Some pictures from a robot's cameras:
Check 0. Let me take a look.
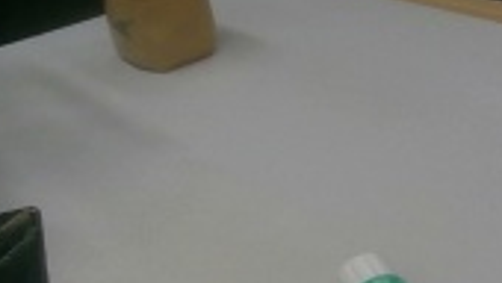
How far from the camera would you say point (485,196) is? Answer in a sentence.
In this image, the depth of point (485,196) is roughly 29.7cm.
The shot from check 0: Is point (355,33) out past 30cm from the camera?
Yep
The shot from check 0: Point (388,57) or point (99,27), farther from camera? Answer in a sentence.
Given point (388,57) and point (99,27), the farther one from the lens is point (99,27).
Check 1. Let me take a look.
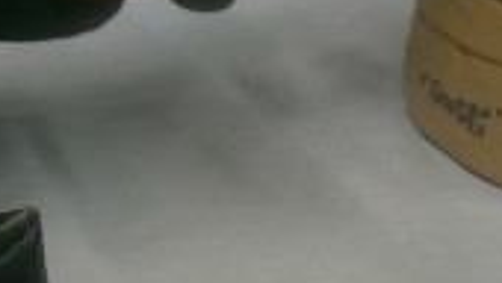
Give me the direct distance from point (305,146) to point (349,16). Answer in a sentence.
Measured point to point, point (305,146) and point (349,16) are 9.3cm apart.
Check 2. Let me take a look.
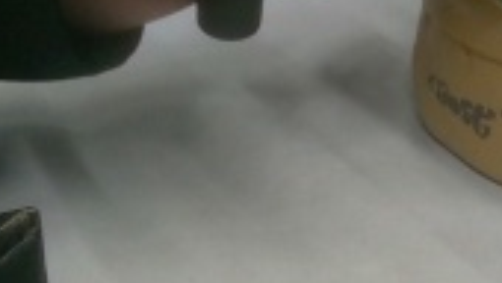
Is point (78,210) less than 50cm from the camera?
Yep
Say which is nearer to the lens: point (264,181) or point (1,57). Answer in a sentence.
Measured from the camera, the closer of point (264,181) and point (1,57) is point (1,57).
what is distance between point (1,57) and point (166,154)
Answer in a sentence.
distance from point (1,57) to point (166,154) is roughly 9.1cm
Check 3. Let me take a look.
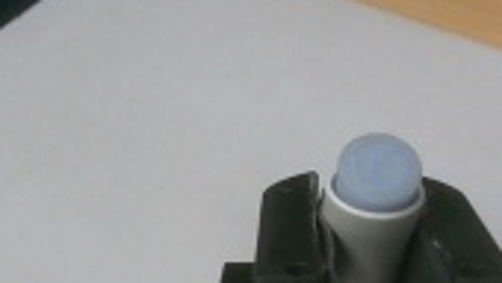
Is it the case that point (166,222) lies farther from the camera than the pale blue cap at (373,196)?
Yep
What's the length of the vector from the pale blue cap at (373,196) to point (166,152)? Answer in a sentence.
The straight-line distance between the pale blue cap at (373,196) and point (166,152) is 27.1cm.
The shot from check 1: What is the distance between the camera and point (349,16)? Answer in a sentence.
Measured from the camera, point (349,16) is 32.7cm away.
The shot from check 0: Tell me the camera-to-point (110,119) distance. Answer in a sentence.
The camera sees point (110,119) at a depth of 42.2cm.
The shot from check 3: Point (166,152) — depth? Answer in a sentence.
Point (166,152) is at a depth of 35.1cm.
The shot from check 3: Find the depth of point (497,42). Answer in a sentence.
Relative to the camera, point (497,42) sits at a depth of 37.0cm.
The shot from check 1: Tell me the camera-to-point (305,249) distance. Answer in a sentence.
Along the camera's viewing axis, point (305,249) is 22.7cm out.
